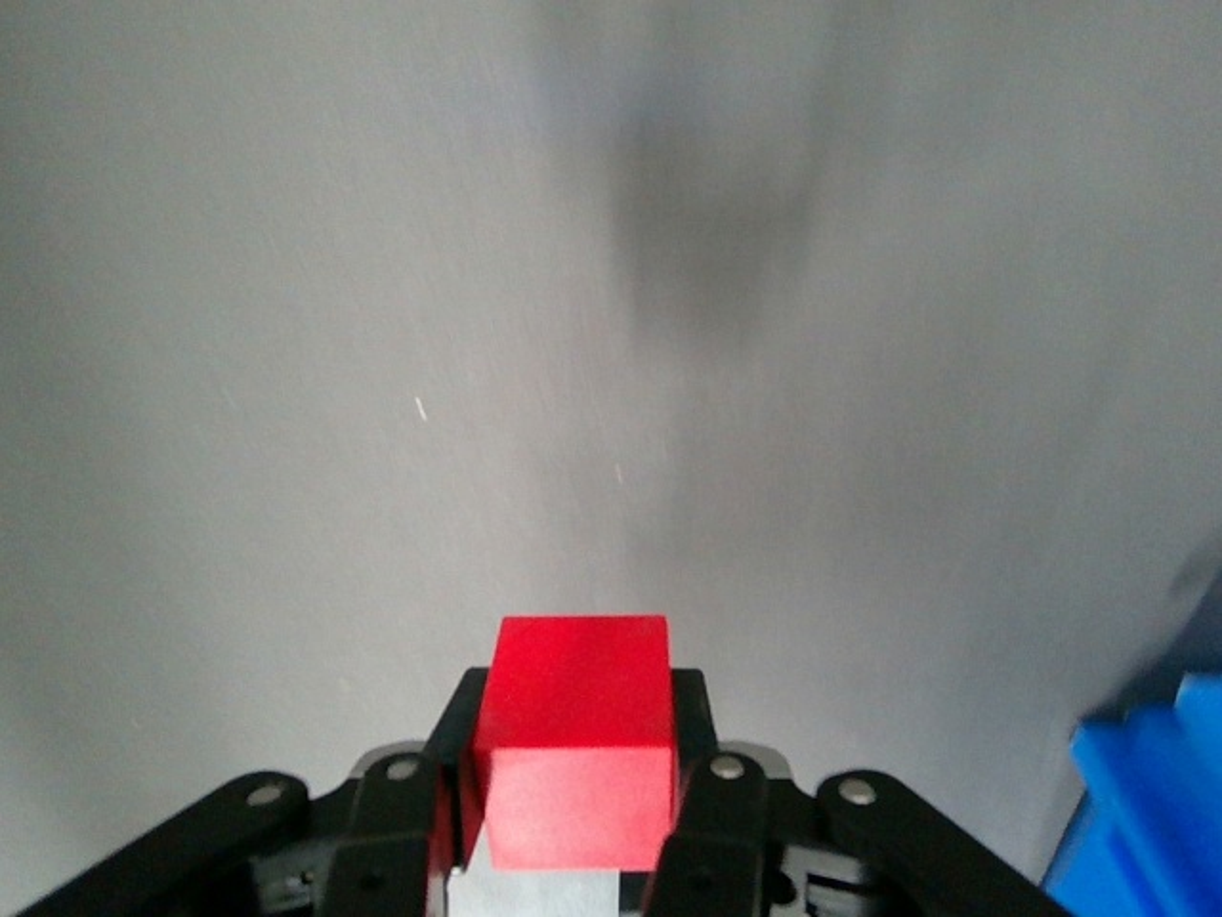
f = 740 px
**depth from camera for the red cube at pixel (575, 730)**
It's about 133 mm away.

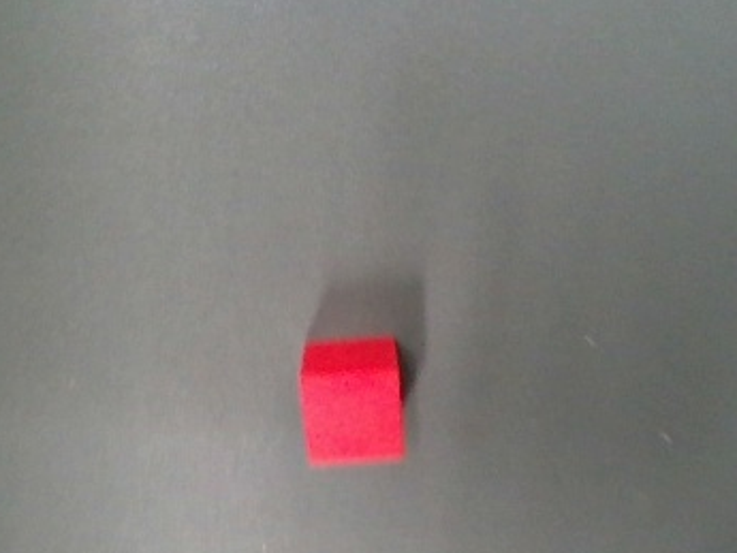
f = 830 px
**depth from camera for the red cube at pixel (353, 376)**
It's about 297 mm away.

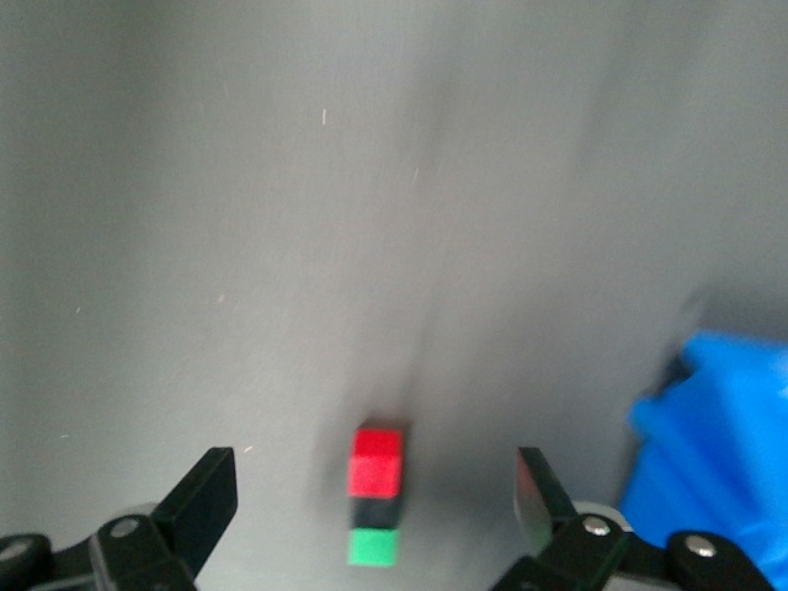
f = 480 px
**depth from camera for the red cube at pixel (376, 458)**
It's about 349 mm away.

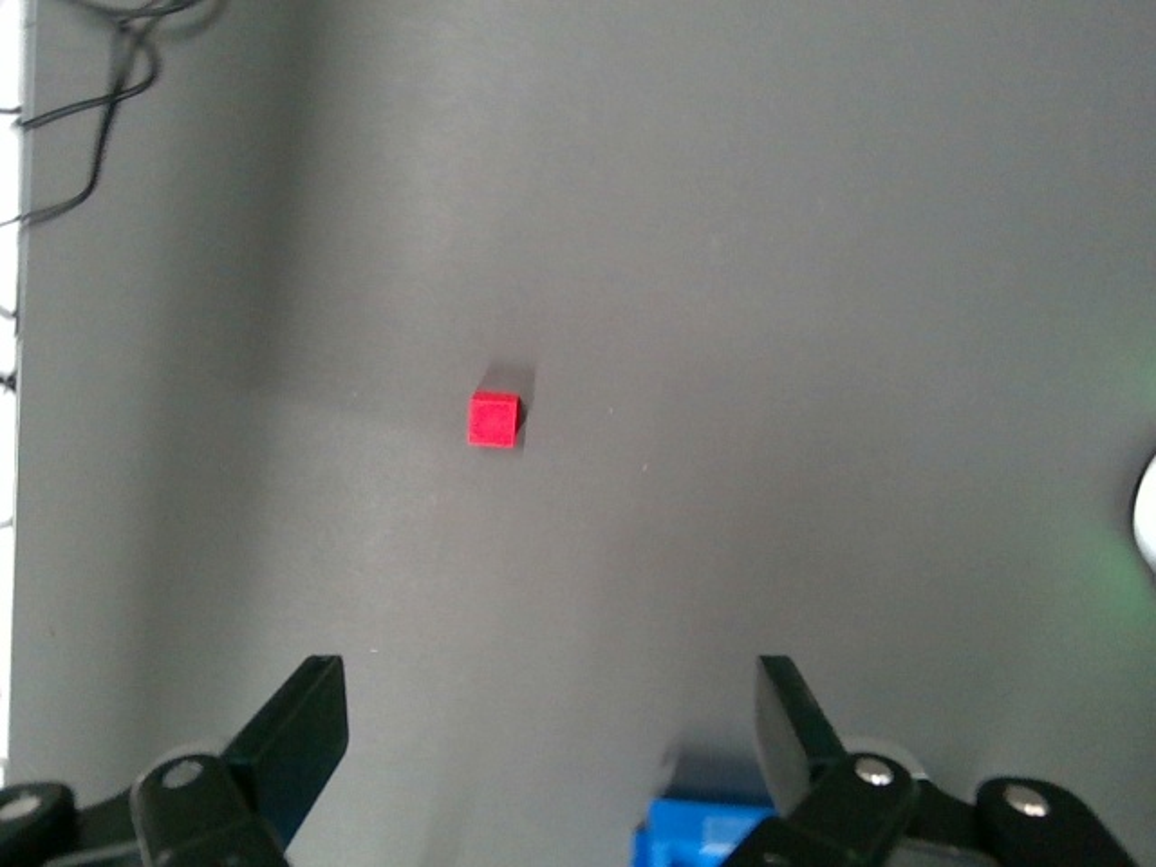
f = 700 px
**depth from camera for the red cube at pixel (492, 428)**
It's about 539 mm away.

